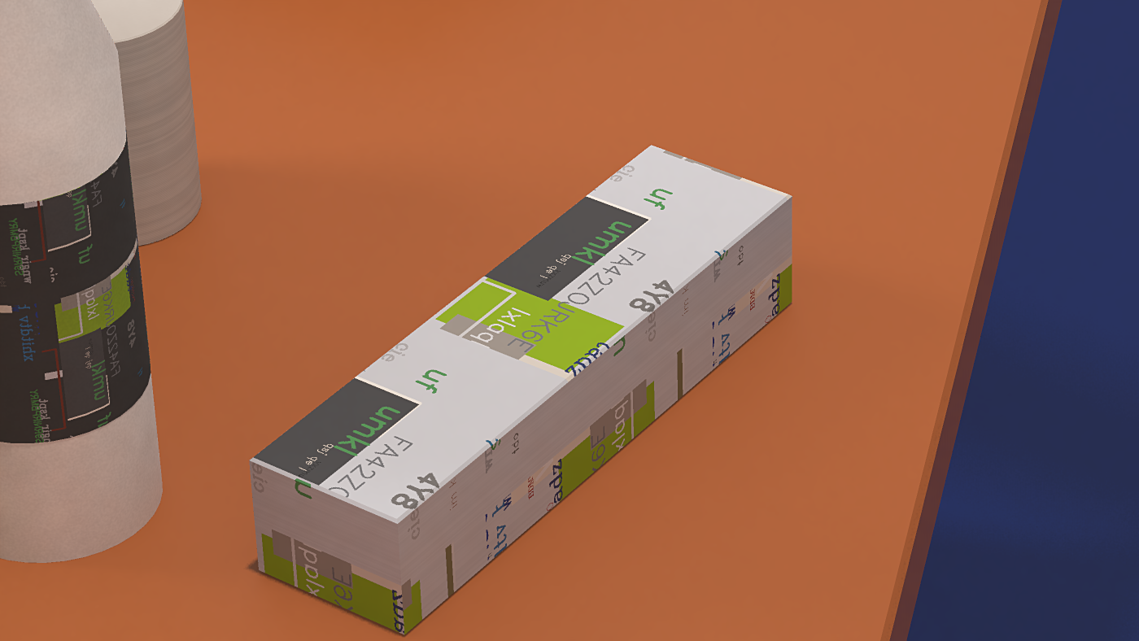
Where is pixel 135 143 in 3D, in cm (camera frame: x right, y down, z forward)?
(-12.8, -5.2, 124.5)

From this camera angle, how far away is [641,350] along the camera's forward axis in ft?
3.82

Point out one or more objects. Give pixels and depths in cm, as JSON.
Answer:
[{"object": "box", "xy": [521, 388], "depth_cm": 113.4}]

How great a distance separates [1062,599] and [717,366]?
116.9 cm

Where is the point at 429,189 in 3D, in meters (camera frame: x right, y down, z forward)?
(-0.043, -0.040, 1.286)

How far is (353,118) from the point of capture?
4.335 feet

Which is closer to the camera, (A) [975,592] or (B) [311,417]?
(B) [311,417]

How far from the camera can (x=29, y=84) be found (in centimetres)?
106.1

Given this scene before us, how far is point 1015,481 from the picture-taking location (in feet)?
7.99

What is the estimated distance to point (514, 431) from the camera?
1.12 m

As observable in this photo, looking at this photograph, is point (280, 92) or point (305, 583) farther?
point (280, 92)

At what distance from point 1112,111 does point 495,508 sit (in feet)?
5.53

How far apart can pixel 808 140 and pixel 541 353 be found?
7.37 inches

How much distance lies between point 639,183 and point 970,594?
116.8 centimetres

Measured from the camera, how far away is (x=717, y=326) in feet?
3.93

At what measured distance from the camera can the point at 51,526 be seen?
113.3 cm

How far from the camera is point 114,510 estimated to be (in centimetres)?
113.9

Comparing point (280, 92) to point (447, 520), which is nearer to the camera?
point (447, 520)
